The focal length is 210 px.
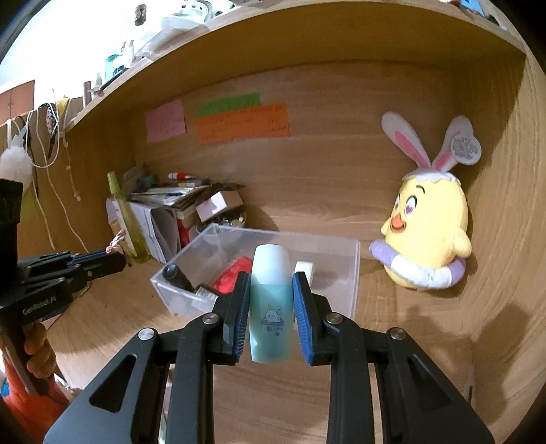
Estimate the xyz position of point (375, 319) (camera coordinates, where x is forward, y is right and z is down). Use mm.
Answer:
(245, 147, 128)

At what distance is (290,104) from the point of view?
332 mm

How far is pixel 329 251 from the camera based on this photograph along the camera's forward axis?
0.313 m

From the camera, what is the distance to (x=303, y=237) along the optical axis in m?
0.319

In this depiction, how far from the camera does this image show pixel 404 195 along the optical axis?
0.257 m

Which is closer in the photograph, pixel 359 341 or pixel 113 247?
pixel 359 341

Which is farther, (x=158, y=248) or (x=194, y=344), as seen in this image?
(x=158, y=248)

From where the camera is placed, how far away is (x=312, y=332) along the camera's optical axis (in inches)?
2.84

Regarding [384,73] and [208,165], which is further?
[208,165]

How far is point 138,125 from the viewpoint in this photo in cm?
46.0

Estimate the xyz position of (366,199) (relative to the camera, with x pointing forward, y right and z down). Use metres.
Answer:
(0.369, 0.185, -0.053)

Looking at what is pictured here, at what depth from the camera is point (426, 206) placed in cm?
21.4

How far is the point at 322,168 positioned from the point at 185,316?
0.348m

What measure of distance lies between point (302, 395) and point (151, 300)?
295 mm

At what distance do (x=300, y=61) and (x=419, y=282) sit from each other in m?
0.367

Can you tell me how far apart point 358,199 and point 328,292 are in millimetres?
186

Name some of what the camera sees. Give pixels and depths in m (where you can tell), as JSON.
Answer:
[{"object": "white cap", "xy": [271, 265], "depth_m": 0.121}, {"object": "bin", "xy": [353, 273]}, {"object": "red packet", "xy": [234, 273]}, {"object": "yellow chick plush", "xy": [427, 232], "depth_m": 0.212}, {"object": "black tube", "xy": [176, 277], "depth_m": 0.243}]

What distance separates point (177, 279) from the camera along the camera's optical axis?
0.807ft
